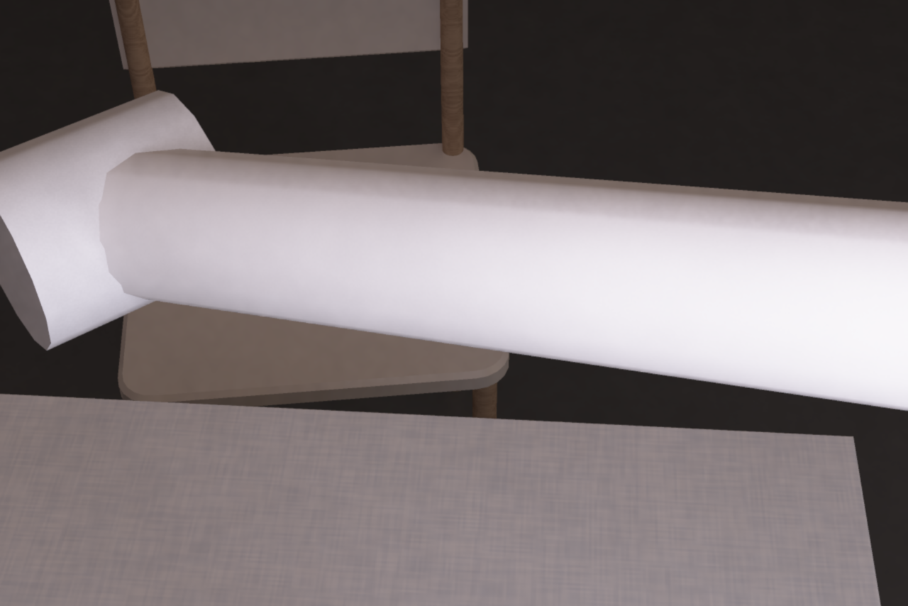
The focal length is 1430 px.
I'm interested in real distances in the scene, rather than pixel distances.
The vector from the spot at x=801, y=565 to the spot at x=89, y=338 has a length of 151.1 cm.
From the spot at x=430, y=369 to the spot at x=253, y=173 it is 113.2 cm.
The actual distance between the spot at x=661, y=331 and the spot at x=12, y=478 is close to 79.5 cm.
The nearer to the camera, of the spot at x=430, y=369 and the spot at x=661, y=331, is the spot at x=661, y=331.
